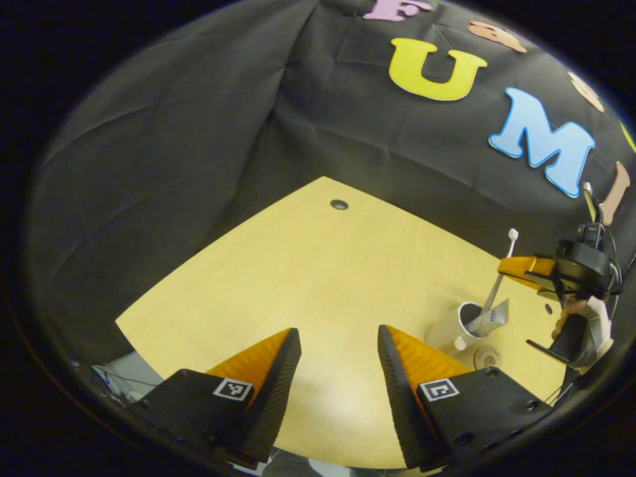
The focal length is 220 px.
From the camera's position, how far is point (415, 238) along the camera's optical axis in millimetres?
582

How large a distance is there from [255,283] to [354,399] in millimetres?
278

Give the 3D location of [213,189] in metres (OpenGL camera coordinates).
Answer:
(-0.427, 0.222, -0.767)

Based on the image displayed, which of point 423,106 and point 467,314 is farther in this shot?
point 423,106

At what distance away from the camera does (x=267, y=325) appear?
0.30 m

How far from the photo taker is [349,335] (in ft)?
1.02

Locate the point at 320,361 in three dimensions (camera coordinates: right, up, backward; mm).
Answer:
(-2, -207, -267)

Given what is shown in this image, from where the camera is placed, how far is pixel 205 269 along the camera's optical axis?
1.196 ft

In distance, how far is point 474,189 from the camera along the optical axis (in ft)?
1.75

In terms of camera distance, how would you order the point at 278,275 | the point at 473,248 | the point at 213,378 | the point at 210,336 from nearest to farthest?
the point at 213,378 < the point at 210,336 < the point at 278,275 < the point at 473,248

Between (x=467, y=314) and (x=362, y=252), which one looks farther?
(x=362, y=252)

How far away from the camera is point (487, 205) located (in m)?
0.53

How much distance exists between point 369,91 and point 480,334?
2.715 ft

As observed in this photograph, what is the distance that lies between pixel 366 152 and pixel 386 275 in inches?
19.88

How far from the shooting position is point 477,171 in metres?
0.50

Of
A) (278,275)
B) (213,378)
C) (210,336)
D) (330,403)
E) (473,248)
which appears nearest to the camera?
(213,378)

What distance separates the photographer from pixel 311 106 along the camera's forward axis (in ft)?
2.23

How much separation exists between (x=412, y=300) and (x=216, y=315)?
0.37 metres

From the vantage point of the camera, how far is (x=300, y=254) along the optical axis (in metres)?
0.45

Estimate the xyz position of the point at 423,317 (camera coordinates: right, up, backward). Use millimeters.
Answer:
(206, -180, -355)

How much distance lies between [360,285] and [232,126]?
0.77 metres

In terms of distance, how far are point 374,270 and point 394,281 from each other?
0.172 ft

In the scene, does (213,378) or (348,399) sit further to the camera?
(348,399)
